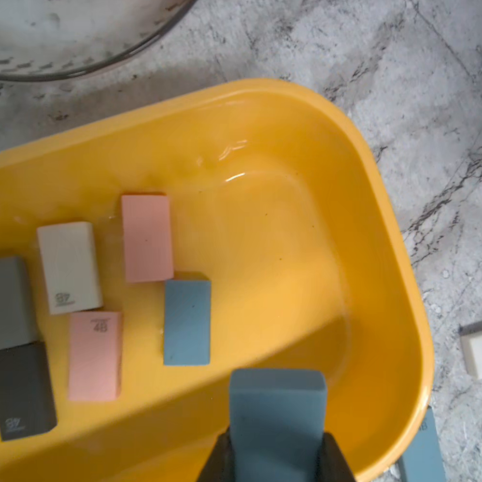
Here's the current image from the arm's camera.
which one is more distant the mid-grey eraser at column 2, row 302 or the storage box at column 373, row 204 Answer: mid-grey eraser
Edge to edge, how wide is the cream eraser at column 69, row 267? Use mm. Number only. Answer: 26
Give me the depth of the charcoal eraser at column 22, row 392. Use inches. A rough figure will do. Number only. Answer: 7
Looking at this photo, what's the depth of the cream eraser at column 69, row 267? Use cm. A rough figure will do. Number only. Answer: 17
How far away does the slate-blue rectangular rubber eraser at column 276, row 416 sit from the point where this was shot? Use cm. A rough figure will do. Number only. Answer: 8
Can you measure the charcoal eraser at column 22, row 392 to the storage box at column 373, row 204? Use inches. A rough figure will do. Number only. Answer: 8
